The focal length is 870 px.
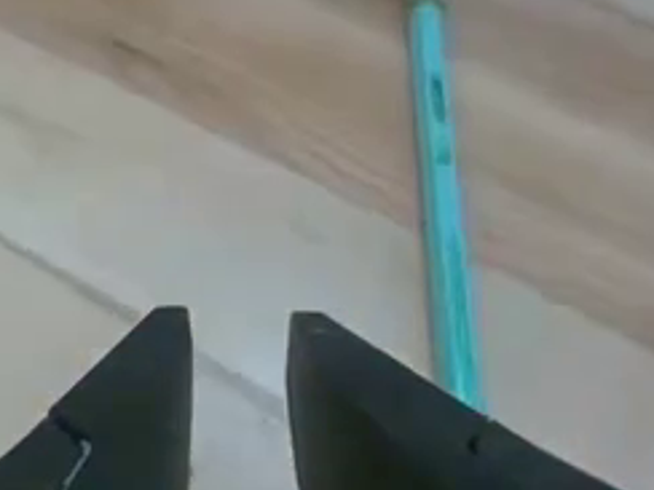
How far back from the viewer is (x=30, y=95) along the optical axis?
185 mm

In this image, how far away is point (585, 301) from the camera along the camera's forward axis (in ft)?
0.573

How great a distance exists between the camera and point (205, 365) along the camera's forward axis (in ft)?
0.525

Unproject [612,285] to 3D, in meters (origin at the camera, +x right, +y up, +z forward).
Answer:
(0.052, -0.007, 0.177)

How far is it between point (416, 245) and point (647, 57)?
0.073 m

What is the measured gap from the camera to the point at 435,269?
174mm

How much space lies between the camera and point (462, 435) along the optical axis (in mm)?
76

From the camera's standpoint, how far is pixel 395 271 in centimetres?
17.3

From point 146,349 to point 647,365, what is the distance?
0.360ft

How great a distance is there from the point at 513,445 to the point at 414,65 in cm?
13.5

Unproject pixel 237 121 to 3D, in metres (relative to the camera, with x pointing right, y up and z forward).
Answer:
(-0.020, 0.027, 0.187)

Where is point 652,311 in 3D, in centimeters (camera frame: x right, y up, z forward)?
(5.8, -1.2, 17.5)

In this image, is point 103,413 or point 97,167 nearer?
point 103,413

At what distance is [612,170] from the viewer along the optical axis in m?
0.190

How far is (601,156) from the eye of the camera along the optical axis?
191mm

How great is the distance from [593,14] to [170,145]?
102mm

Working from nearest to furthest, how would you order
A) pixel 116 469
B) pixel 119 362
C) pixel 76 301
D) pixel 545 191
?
pixel 116 469, pixel 119 362, pixel 76 301, pixel 545 191

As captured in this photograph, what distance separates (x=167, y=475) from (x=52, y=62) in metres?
0.143

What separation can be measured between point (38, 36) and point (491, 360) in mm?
121

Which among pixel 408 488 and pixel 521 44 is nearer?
pixel 408 488

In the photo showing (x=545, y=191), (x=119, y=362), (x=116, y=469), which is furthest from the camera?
(x=545, y=191)

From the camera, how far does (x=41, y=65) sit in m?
0.189
